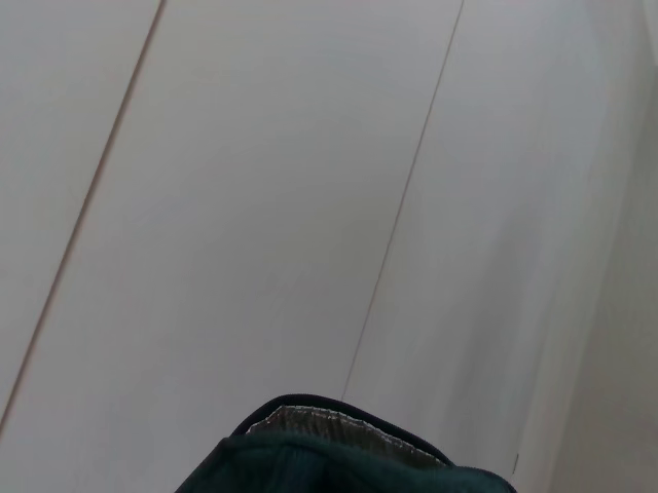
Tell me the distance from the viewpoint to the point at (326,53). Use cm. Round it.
The depth is 56 cm.
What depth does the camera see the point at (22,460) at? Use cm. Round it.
I'd say 39 cm.
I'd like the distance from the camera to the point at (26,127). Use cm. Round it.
36 cm.
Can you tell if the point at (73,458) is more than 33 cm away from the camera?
yes
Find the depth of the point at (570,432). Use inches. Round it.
About 62 in from the camera.
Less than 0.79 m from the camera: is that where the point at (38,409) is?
yes
